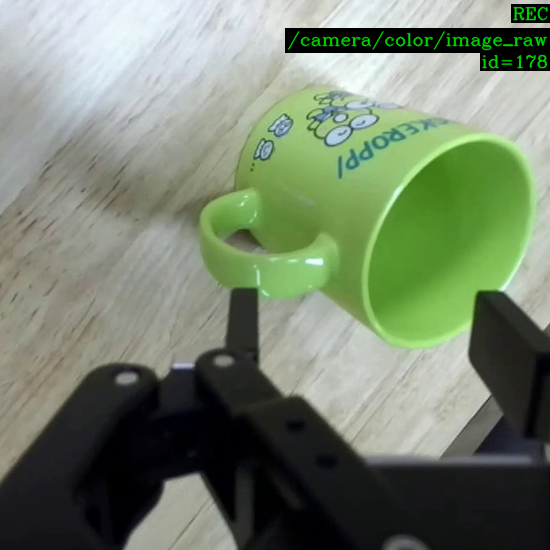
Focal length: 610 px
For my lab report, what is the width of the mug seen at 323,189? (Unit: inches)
3.1

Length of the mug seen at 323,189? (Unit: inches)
4.8

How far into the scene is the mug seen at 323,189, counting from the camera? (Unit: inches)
8.7

